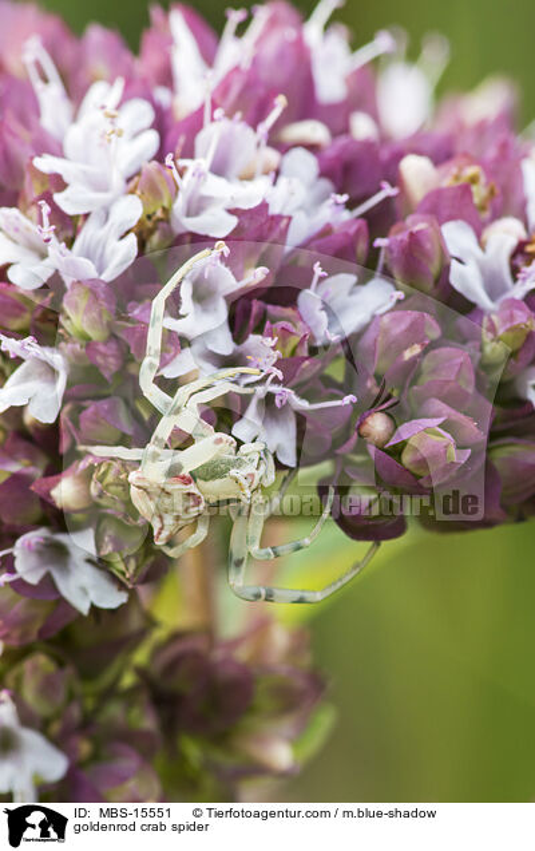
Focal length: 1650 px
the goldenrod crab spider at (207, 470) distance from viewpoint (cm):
8.1
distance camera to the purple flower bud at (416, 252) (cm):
8.4
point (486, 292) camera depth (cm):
8.6
